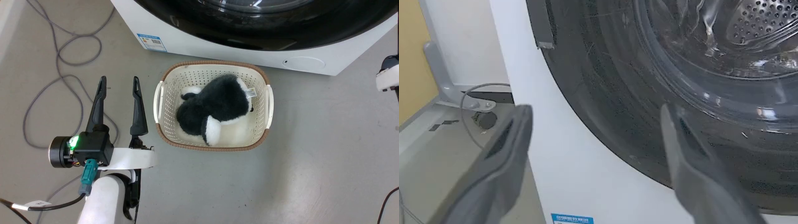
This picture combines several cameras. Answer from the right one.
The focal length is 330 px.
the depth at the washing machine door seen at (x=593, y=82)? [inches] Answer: Approximately 13.5 in.
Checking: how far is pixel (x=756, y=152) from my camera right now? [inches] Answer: Approximately 14.2 in.
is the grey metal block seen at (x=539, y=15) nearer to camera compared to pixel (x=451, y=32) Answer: Yes.
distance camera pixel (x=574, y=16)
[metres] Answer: Approximately 0.309 m.
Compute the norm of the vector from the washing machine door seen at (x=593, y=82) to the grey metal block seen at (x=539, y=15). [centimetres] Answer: Approximately 8.8 cm.
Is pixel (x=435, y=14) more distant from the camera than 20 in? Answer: Yes.
